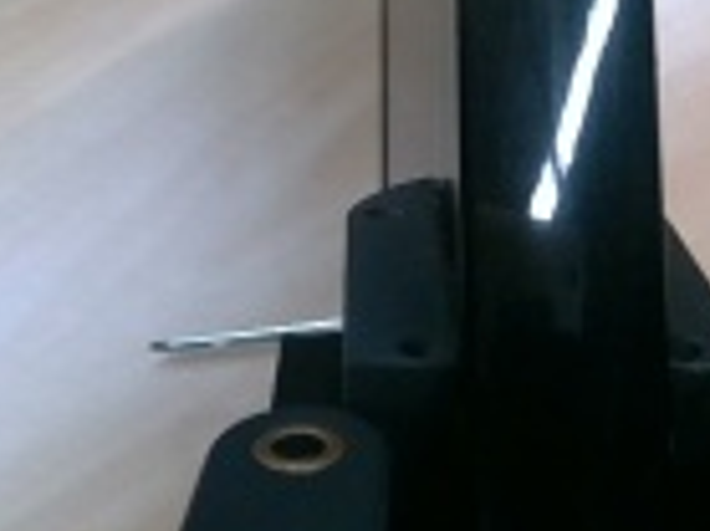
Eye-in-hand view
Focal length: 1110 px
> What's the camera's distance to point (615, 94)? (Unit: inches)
It's about 3.1 inches away.
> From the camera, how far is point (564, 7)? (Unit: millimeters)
79 millimeters or so.
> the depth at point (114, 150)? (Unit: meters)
Point (114, 150) sits about 0.371 meters away.
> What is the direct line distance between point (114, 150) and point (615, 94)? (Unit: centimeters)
It's about 31.0 centimeters.
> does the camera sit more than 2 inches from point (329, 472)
yes
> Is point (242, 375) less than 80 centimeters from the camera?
yes
